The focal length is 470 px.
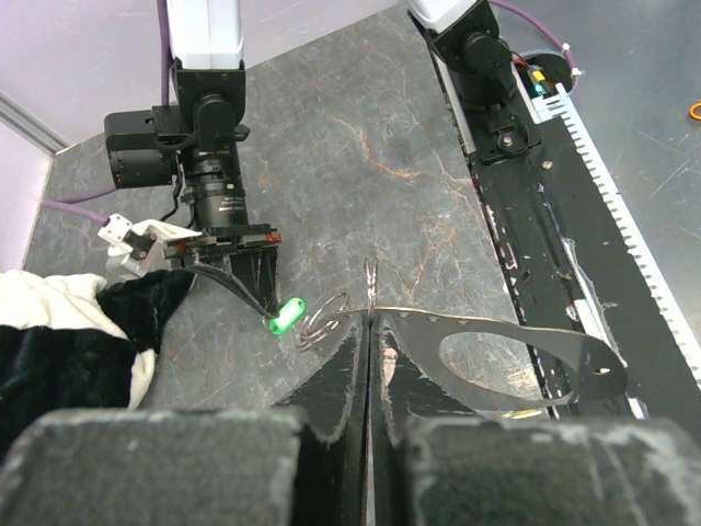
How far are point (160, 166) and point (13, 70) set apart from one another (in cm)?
56.2

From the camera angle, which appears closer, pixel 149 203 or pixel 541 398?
pixel 541 398

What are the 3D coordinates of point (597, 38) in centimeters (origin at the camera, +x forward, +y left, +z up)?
(55.7, -30.1, 27.3)

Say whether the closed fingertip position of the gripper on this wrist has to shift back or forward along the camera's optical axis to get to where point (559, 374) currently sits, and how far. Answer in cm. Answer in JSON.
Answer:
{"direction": "forward", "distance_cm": 25.8}

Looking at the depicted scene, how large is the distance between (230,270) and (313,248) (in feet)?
0.40

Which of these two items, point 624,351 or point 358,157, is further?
point 358,157

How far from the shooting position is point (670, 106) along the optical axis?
47.8 centimetres

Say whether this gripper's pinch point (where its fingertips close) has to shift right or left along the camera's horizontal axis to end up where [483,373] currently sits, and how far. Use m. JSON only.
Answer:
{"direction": "right", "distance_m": 0.117}

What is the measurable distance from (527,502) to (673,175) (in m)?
0.52

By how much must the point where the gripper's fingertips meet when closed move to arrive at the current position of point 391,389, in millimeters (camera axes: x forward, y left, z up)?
(-61, -1, -5)

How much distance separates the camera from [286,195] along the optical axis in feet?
2.07

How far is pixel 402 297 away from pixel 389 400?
1.371 feet

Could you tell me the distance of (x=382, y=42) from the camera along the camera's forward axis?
0.71m

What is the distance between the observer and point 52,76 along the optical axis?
0.82 metres

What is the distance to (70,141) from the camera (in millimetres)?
950

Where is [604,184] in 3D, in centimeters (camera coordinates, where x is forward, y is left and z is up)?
(46.8, -25.9, 8.0)

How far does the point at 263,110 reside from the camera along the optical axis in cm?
73.6

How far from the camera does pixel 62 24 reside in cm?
75.6

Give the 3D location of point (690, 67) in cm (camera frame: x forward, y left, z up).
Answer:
(49.1, -37.0, 21.3)

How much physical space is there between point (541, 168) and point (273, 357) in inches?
14.10

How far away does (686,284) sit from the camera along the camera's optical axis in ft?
1.30

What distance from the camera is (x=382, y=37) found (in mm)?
711

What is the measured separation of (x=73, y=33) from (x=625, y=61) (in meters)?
0.80

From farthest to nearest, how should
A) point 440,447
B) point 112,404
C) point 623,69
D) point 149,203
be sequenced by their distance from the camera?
point 149,203, point 623,69, point 112,404, point 440,447

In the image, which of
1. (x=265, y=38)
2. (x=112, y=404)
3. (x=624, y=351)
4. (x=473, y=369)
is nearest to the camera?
(x=624, y=351)

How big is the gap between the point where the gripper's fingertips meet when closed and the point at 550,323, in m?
0.33

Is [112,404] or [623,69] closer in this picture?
[112,404]
